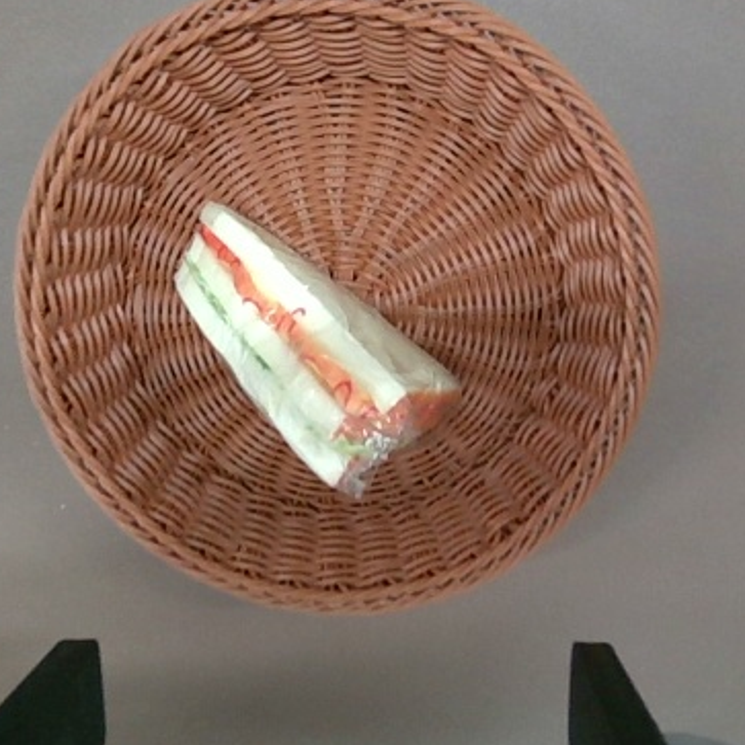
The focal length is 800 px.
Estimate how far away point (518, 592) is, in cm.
45.9
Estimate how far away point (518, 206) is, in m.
0.387
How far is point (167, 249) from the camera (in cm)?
39.2
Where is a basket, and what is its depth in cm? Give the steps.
Position in the image: (370, 115)
Endpoints: (19, 249), (656, 334)
Apparent size = √((656 − 19)² + (334 − 249)²) = 643 px
Physical size ≈ 28.7 cm
Depth = focal length × physical size / apparent size = 800 × 28.7 / 643 = 35.7 cm
